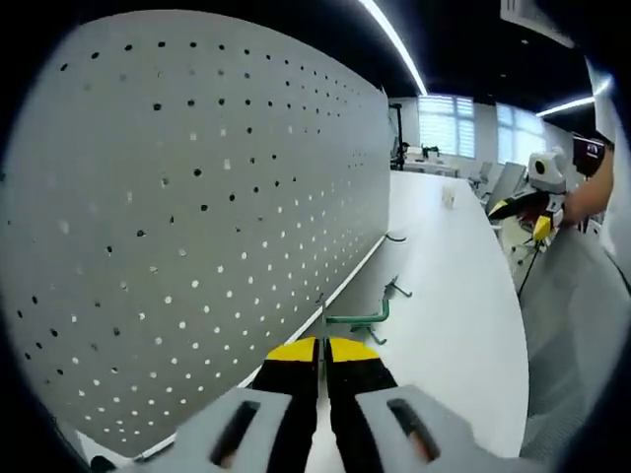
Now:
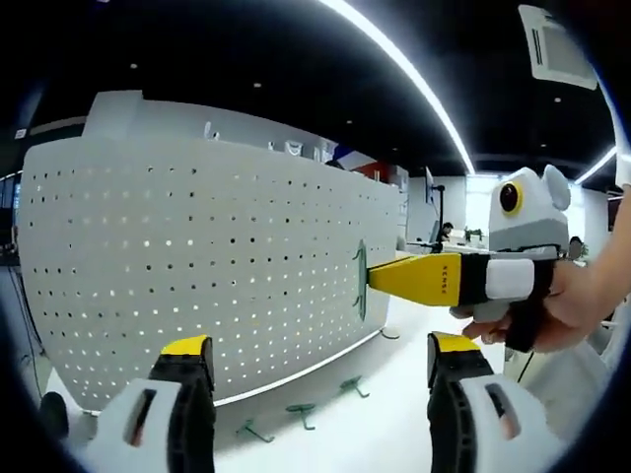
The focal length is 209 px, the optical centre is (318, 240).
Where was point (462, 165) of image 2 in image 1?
[414, 86]
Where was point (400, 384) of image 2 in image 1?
[432, 279]
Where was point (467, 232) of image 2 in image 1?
[424, 148]
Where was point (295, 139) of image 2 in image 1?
hidden
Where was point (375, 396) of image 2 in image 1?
[420, 293]
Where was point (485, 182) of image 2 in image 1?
[438, 104]
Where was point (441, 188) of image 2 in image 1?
[398, 106]
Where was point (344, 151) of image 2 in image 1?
hidden
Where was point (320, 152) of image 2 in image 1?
hidden
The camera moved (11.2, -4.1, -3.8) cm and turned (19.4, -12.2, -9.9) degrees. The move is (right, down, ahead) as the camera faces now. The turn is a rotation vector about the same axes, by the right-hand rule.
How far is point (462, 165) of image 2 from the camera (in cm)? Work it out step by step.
In image 1: (414, 86)
Lens distortion: too large to triangulate
Estimated depth ≈ 406.4 cm
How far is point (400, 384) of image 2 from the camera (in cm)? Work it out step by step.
In image 1: (432, 279)
Lens distortion: too large to triangulate
Estimated depth ≈ 29.6 cm
